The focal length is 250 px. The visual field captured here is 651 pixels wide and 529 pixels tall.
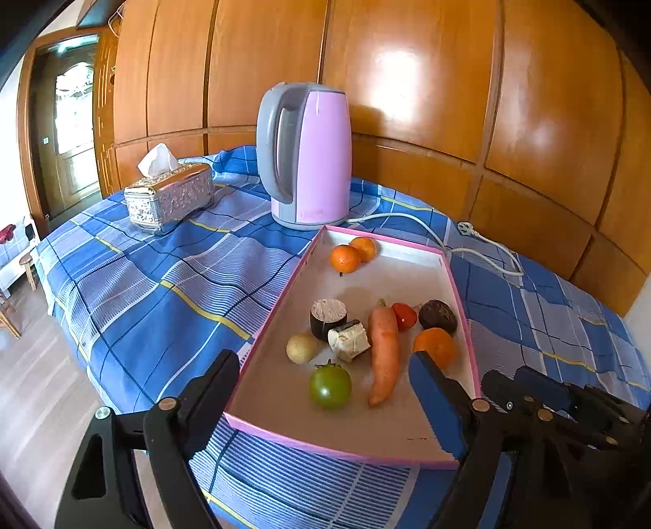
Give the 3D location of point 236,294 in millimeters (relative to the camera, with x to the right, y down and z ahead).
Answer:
(-95, 11, 261)

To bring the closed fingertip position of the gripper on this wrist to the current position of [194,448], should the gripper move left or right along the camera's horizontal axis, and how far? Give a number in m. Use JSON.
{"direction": "left", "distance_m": 0.042}

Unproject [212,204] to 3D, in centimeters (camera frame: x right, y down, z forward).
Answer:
(-23.9, -17.1, 48.3)

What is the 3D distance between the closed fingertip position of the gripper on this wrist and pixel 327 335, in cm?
9.5

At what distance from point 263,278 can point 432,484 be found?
279 millimetres

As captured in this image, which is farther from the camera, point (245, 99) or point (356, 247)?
point (245, 99)

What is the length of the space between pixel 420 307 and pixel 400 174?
35.8cm

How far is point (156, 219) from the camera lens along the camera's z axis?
366 millimetres

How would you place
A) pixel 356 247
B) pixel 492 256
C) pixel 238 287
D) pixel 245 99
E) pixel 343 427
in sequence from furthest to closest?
pixel 245 99 → pixel 492 256 → pixel 356 247 → pixel 238 287 → pixel 343 427

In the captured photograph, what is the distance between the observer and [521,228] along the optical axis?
17.48 inches

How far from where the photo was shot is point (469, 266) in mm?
361

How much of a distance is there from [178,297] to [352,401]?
217 mm

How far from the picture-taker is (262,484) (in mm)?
132

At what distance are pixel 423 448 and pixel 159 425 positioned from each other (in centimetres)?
18.0

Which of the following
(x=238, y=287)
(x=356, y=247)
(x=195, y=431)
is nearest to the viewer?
(x=195, y=431)

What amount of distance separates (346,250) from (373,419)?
0.657ft

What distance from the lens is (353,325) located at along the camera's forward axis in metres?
0.209

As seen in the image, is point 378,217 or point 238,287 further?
point 378,217

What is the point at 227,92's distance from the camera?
516mm

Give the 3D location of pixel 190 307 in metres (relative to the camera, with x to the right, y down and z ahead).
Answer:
(-0.146, 0.026, 0.246)

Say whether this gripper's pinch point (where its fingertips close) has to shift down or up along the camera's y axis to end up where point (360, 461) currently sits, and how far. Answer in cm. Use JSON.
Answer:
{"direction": "down", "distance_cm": 8.6}

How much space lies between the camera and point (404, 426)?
6.59 inches

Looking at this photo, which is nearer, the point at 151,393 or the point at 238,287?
the point at 151,393

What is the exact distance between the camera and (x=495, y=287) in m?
0.340

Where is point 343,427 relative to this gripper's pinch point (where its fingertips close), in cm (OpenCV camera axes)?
(1.5, 7.3, 3.5)

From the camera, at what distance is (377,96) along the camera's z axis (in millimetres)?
422

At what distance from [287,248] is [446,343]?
0.256 metres
